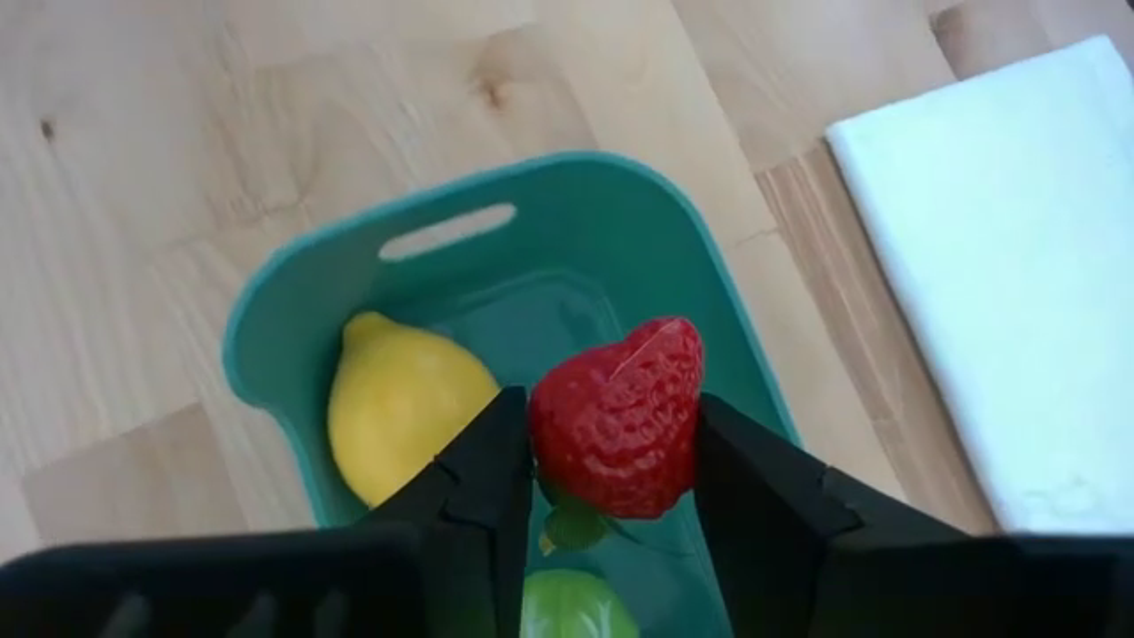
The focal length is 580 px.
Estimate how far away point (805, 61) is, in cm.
20.3
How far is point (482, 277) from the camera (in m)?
0.168
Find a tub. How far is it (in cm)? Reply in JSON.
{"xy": [286, 302], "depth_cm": 11.9}
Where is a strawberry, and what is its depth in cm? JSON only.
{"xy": [619, 420], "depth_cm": 9.4}
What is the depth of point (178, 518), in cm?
15.6
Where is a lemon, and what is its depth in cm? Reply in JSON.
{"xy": [404, 406], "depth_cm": 12.9}
